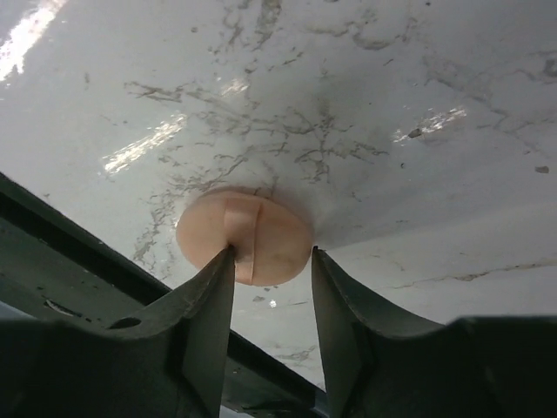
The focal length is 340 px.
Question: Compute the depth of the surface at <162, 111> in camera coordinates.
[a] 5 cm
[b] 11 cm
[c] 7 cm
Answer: b

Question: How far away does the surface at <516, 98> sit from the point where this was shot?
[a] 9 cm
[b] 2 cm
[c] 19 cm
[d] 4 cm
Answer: a

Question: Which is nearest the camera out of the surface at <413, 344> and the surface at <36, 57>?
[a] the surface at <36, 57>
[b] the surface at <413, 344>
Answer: b

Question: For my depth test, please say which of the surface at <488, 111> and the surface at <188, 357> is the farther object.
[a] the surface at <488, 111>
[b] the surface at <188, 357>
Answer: a

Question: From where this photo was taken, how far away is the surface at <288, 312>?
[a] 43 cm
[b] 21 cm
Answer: b

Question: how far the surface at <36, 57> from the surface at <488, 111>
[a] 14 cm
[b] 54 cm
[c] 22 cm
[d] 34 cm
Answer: a

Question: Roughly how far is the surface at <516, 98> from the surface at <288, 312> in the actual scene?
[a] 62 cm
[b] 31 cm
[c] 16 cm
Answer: c

